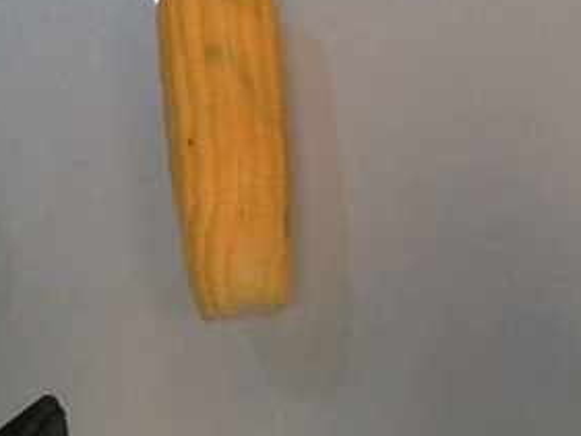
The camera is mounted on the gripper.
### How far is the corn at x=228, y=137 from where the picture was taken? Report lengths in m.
The depth is 0.317 m.

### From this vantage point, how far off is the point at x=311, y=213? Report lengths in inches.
That's 14.2 in.

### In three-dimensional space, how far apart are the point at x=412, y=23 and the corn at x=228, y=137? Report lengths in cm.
The distance is about 11.3 cm.

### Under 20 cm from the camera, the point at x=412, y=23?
No.

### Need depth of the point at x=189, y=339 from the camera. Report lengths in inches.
The point at x=189, y=339 sits about 14.2 in away.

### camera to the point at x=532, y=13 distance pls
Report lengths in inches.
Its depth is about 14.4 in.

